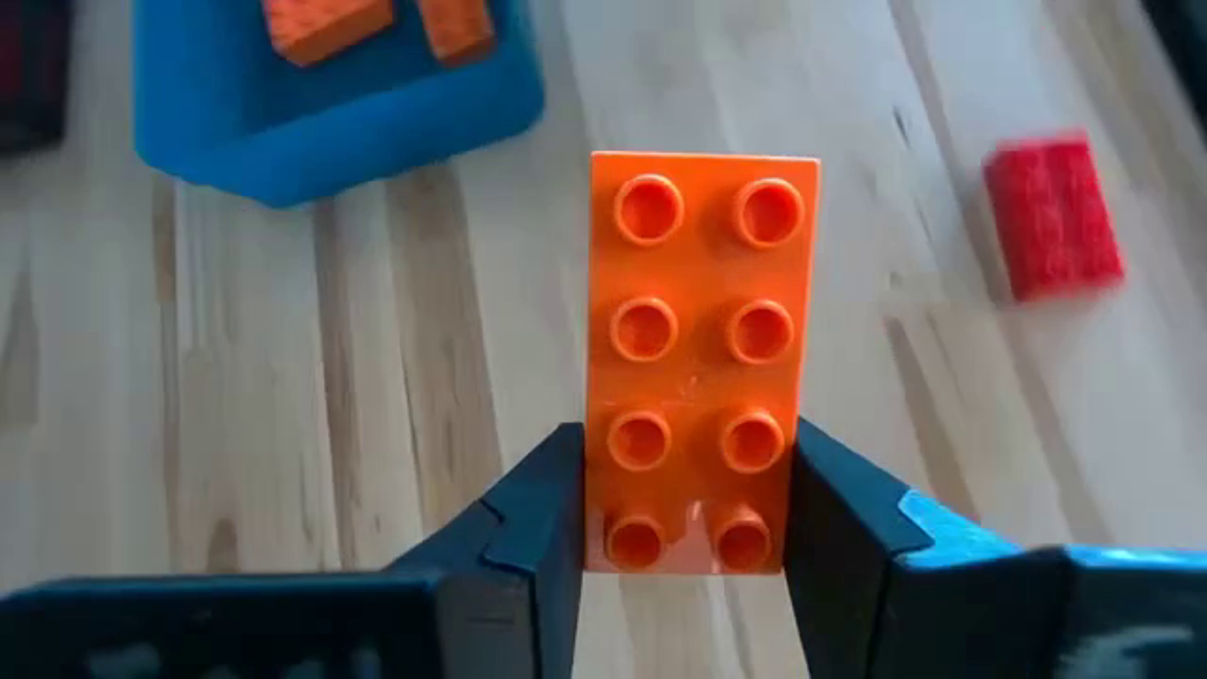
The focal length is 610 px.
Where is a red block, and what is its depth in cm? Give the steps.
Position in the image: (1041, 176)
Edges: (1032, 140), (1071, 292)
Size in pixels = √((1071 - 1032)² + (292 - 140)²) = 157 px
Physical size ≈ 6.4 cm
Depth = focal length · physical size / size in pixels = 610 · 6.4 / 157 = 24.9 cm
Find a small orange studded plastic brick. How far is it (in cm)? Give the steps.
Position in the image: (702, 217)
Edges: (693, 573), (706, 156)
Size in pixels = √((706 - 693)² + (573 - 156)²) = 417 px
Physical size ≈ 5.8 cm
Depth = focal length · physical size / size in pixels = 610 · 5.8 / 417 = 8.5 cm
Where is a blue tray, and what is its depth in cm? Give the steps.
Position in the image: (353, 121)
Edges: (134, 103), (542, 103)
Size in pixels = 542 - 134 = 408 px
Physical size ≈ 18.8 cm
Depth = focal length · physical size / size in pixels = 610 · 18.8 / 408 = 28.1 cm
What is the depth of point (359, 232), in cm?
32.6
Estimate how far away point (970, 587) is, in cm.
5.0
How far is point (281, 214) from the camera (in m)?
0.338
